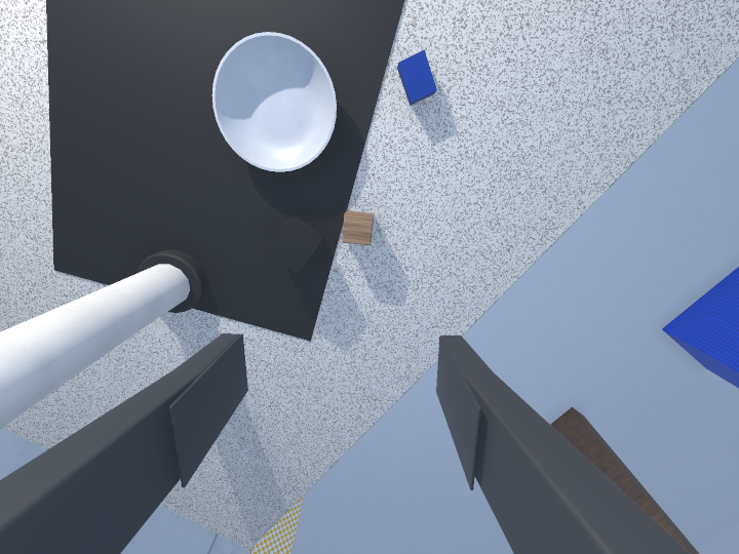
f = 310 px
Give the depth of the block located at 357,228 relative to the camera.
0.393 meters
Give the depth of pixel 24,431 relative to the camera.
0.564 meters
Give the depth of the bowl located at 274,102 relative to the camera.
0.378 meters
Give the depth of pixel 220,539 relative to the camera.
1.763 meters
